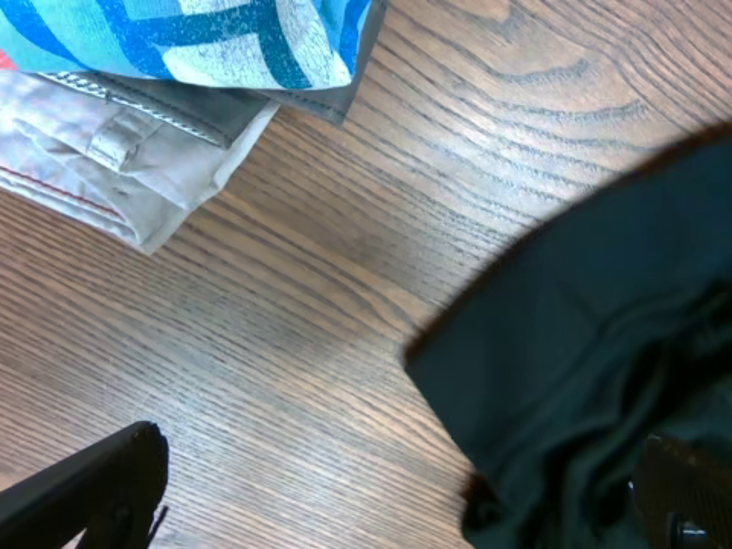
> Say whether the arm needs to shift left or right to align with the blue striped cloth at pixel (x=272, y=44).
left
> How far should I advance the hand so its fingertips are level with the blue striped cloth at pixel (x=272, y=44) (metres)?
0.057
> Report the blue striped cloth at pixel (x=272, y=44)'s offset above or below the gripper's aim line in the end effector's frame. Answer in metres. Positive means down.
-0.070
